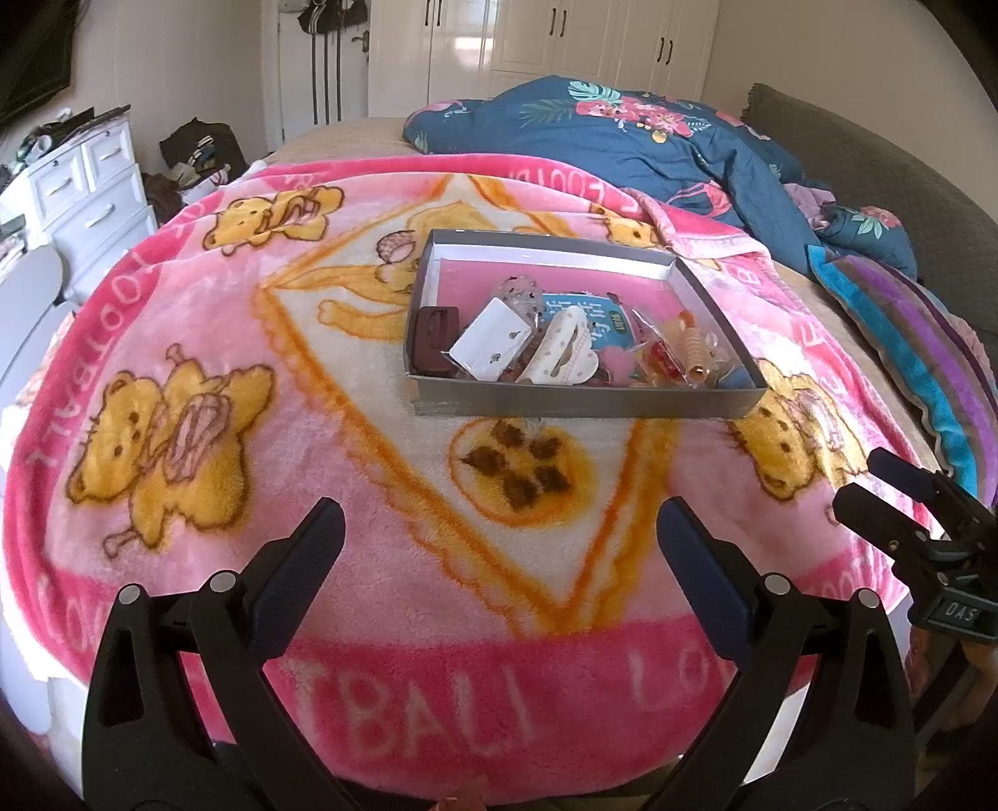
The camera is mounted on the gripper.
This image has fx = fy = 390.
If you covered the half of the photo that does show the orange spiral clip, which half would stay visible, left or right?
left
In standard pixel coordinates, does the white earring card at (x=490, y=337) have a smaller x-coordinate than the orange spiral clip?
yes
